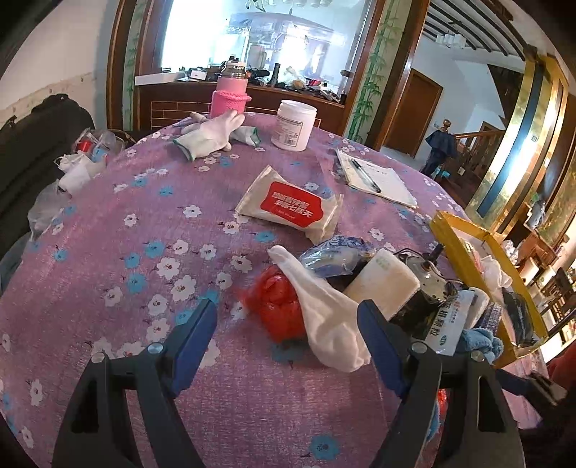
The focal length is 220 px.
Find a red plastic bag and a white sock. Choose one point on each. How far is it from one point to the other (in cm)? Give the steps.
Red plastic bag: at (277, 299), depth ≈ 16.1 cm
White sock: at (324, 306), depth ≈ 14.4 cm
Gap across the image ≈ 3.2 cm
Depth gap = 16.1 − 14.4 = 1.7 cm
Straight-line distance = √(gap across the image² + depth gap²) = √(3.2² + 1.7²) = 3.6 cm
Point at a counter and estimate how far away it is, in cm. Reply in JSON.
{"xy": [108, 223], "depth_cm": 19.8}
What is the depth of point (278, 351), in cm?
15.7
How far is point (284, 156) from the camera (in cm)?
43.4
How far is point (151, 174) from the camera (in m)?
0.284
